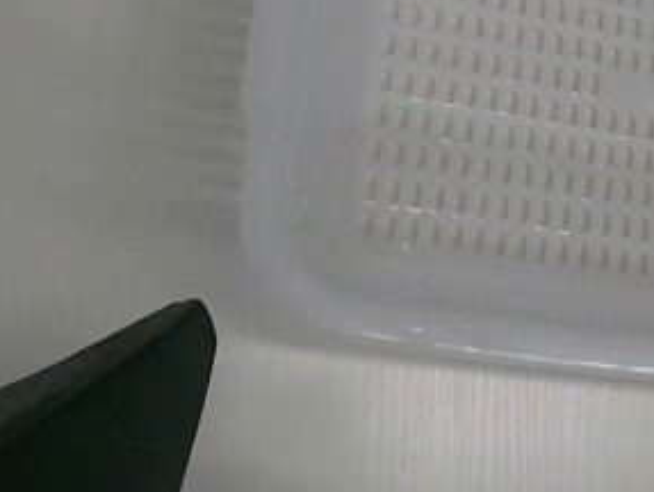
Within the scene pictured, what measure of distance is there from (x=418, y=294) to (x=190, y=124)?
0.375ft

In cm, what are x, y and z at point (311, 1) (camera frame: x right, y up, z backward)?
(-0.4, 7.6, -27.9)

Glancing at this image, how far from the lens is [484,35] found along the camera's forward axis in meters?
0.385

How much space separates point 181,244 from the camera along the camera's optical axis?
363mm

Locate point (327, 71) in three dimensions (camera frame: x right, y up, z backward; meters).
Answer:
(0.001, 0.072, -0.371)

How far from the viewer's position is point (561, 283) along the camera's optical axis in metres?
0.373

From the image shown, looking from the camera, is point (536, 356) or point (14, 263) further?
point (14, 263)

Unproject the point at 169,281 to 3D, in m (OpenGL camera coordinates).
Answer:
(-0.059, -0.013, -0.361)

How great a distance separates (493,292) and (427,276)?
0.095 feet

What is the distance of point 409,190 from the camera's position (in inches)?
14.65

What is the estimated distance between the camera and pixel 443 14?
384 millimetres

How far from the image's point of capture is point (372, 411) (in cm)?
36.1

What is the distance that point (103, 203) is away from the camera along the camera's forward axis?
36.3 cm

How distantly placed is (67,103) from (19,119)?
1.8cm

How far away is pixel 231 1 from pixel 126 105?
0.061 metres

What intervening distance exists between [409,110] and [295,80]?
11.4 centimetres

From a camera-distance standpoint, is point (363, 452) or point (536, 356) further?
point (363, 452)

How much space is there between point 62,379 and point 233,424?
24.9cm

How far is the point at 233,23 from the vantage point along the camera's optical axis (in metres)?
0.378

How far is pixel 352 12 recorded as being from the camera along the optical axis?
1.235 ft
